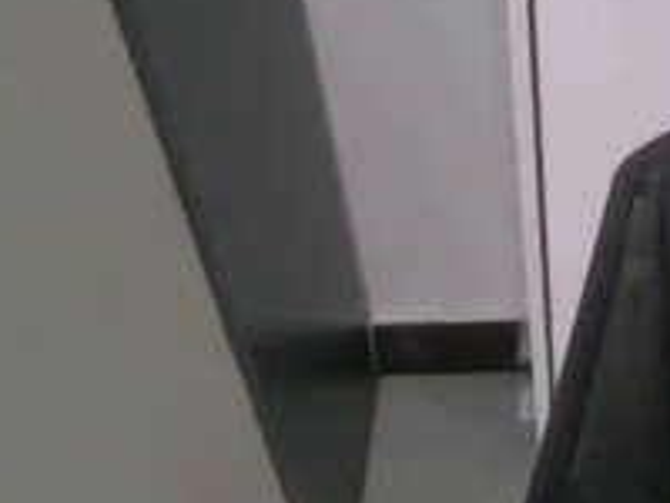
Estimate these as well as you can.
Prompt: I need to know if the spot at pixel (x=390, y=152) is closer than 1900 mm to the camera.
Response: Yep.

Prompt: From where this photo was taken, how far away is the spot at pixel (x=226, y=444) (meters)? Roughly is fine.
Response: That's 0.81 m.

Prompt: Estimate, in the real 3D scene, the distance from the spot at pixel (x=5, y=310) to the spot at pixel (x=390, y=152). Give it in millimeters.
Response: Around 359 mm.

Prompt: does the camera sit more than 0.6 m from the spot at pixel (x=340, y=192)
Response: Yep.

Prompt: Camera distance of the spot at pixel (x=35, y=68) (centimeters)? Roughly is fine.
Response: Maybe 59 cm.

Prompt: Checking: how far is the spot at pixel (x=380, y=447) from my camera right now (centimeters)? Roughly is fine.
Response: Looks like 107 cm.

